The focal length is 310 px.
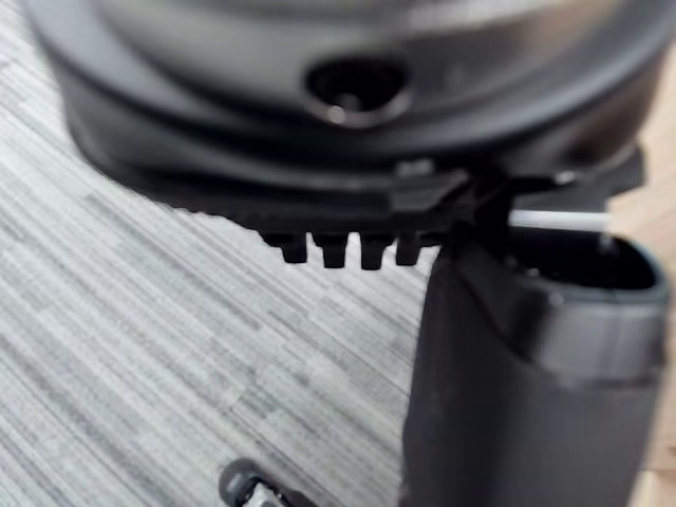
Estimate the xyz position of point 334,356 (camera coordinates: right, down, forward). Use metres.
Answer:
(-0.031, 0.140, 0.533)

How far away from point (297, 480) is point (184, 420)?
0.596 feet

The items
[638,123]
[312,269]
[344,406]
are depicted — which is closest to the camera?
[638,123]

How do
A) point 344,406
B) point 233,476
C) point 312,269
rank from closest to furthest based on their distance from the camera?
point 233,476
point 344,406
point 312,269

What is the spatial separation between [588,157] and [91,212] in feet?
2.327

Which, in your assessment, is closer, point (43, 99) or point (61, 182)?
point (61, 182)

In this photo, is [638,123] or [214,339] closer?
[638,123]

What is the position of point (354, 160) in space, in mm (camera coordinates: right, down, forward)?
(0, -16, 45)

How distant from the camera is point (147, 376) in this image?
0.464 m

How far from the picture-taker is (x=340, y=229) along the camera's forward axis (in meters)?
0.062

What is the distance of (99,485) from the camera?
0.403 metres

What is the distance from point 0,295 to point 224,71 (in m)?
0.672

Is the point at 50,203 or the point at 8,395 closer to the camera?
the point at 8,395

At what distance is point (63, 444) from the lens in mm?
412

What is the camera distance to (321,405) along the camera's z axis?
49.7cm

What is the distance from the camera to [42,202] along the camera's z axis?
53.8cm

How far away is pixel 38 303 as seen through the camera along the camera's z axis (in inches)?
18.64

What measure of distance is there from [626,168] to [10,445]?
646 millimetres

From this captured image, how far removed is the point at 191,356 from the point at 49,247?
0.301m

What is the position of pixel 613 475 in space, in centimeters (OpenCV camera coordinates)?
(3.4, 2.6, 4.1)

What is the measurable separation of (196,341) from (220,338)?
3.4 cm

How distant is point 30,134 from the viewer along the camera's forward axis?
23.10 inches

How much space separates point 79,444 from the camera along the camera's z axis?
1.363ft
